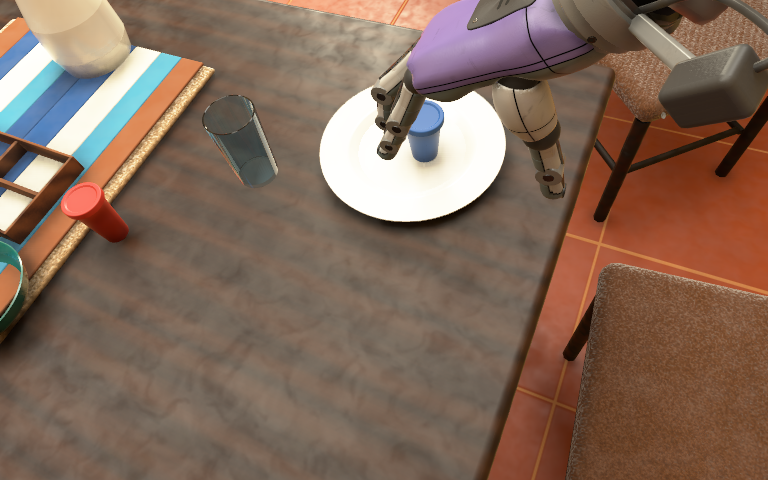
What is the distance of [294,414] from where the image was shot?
582mm

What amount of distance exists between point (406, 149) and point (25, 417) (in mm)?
579

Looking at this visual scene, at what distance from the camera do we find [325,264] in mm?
673

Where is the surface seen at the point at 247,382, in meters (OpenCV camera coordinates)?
(-0.158, 0.165, 0.607)

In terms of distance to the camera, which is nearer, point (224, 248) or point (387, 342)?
point (387, 342)

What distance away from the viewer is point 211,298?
0.667 metres

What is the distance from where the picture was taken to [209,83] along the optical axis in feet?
2.854

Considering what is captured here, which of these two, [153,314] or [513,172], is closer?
[153,314]

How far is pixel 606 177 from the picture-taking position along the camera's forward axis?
1.608 m

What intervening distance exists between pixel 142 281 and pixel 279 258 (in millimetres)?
185

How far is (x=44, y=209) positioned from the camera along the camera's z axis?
743 mm

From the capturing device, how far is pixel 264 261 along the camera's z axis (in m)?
0.686

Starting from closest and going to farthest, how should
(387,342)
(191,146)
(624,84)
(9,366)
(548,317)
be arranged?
(387,342)
(9,366)
(191,146)
(624,84)
(548,317)

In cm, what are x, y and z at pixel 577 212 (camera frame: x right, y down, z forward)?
(57.5, -8.2, 155.8)

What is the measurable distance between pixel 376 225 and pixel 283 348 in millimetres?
197

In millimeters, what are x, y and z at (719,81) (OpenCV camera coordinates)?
(101, -48, 159)

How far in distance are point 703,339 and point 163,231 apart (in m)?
0.862

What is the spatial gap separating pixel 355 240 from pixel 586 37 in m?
0.479

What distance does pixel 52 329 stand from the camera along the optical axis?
672 millimetres

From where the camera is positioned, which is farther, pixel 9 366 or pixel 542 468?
pixel 542 468

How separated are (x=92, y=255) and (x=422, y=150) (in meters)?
0.475

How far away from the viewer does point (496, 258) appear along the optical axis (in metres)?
0.649

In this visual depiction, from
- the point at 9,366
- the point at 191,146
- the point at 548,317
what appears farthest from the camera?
the point at 548,317
